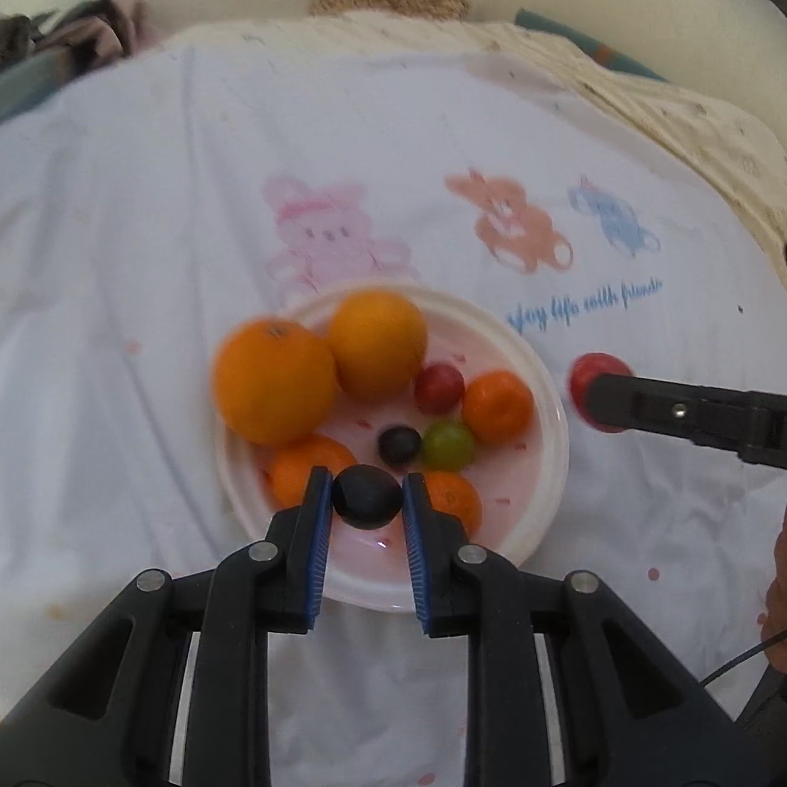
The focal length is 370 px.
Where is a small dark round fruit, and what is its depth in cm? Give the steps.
Location: (368, 498)
Opposite edges: (363, 529), (371, 465)
Apparent size = sqrt((371 - 363)^2 + (529 - 465)^2) = 64 px
True size ≈ 2.1 cm
Distance = focal length * true size / apparent size = 370 * 2.1 / 64 = 12.1 cm
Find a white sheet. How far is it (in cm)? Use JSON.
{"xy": [115, 227], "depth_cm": 24.2}
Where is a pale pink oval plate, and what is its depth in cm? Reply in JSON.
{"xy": [519, 479], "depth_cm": 20.2}
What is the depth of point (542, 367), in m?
0.218
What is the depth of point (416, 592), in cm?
7.8
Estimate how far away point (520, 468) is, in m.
0.205
